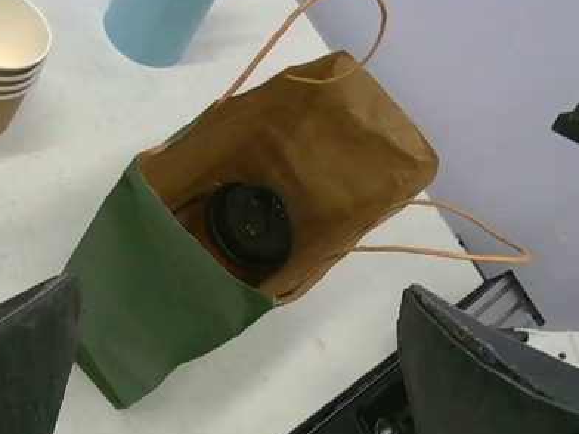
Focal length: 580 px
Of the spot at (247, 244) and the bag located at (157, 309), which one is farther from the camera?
That would be the spot at (247, 244).
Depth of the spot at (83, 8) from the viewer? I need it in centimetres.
The spot at (83, 8) sits about 68.0 cm away.
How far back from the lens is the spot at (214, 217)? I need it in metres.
I'd say 0.493 m.
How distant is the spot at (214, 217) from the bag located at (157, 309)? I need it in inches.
Straight line: 6.0 in.
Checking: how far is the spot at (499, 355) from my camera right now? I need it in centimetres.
The camera is 9.5 cm from the spot at (499, 355).
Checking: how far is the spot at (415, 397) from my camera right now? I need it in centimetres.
Around 13.3 cm.
